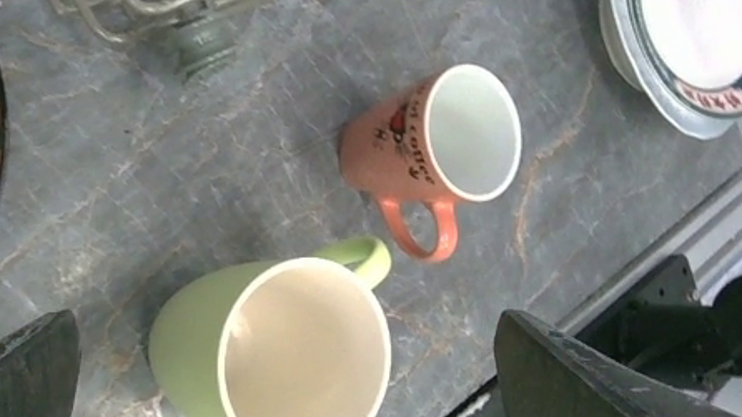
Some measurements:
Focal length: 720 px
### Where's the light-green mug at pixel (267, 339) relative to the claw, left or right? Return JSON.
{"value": "left"}

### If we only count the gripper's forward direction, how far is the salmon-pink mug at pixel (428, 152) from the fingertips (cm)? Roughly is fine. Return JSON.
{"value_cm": 17}

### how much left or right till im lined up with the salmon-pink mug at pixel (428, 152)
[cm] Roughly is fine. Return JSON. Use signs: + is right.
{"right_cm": 7}

